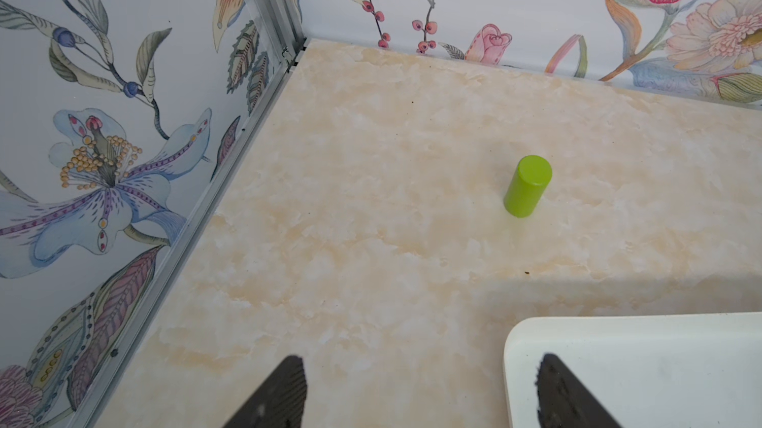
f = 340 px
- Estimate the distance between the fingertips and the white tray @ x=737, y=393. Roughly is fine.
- 12 inches
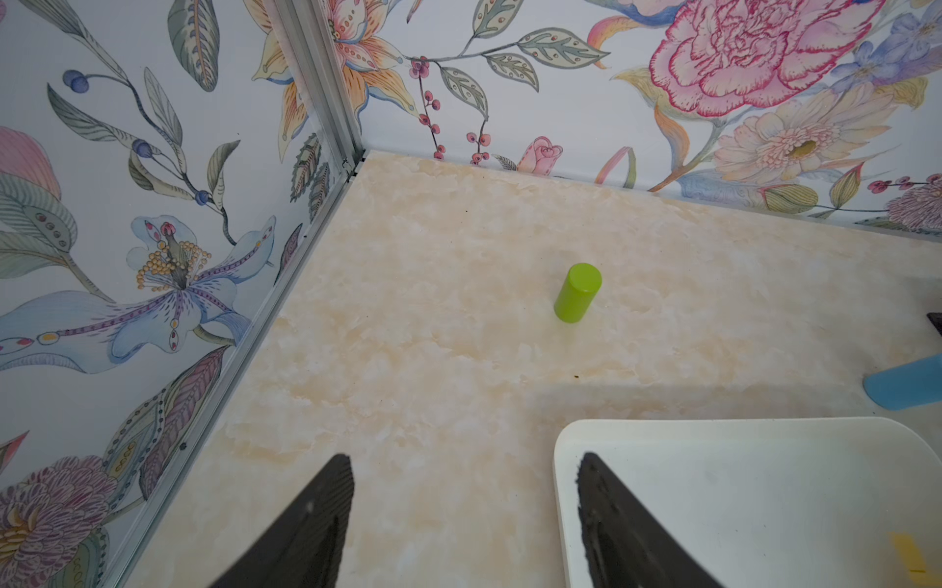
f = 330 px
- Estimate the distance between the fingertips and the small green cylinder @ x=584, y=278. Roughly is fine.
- 9 inches
